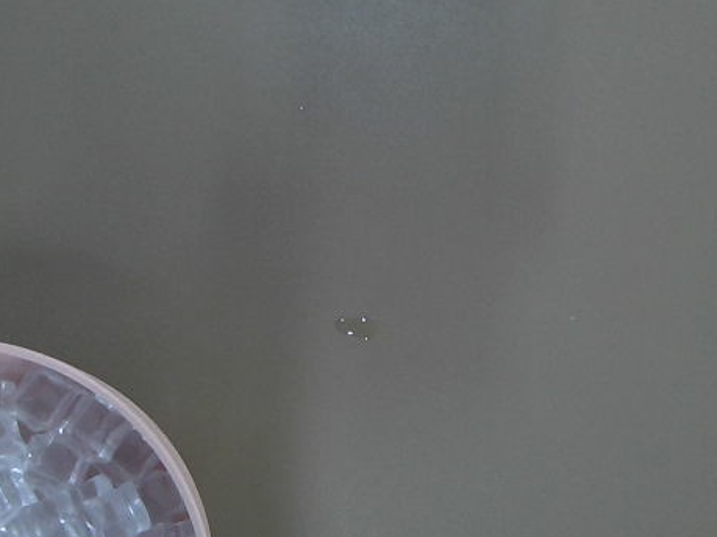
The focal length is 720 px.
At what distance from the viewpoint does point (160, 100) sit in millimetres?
378

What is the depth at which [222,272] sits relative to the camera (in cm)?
37.1

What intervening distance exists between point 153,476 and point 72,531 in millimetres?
40

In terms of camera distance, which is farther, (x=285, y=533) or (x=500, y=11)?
(x=500, y=11)

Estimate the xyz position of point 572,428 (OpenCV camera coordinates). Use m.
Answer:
(0.109, 0.082, 0.366)

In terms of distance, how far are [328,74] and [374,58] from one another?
0.082 feet

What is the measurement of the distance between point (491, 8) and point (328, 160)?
0.380ft

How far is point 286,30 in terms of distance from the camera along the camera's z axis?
382 mm

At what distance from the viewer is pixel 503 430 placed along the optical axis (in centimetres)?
36.6

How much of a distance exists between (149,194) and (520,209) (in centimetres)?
19.2

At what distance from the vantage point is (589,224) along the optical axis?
37.5 centimetres

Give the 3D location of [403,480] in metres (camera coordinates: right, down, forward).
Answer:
(0.023, 0.108, 0.363)

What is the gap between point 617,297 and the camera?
37.2 centimetres

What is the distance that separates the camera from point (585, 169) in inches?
14.87

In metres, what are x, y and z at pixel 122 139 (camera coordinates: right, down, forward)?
(-0.122, -0.067, 0.376)

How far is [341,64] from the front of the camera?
0.381 metres

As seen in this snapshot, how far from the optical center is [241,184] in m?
0.375

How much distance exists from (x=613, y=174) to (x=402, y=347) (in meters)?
0.141

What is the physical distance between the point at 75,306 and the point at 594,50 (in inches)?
11.77

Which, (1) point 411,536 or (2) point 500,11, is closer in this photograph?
(1) point 411,536
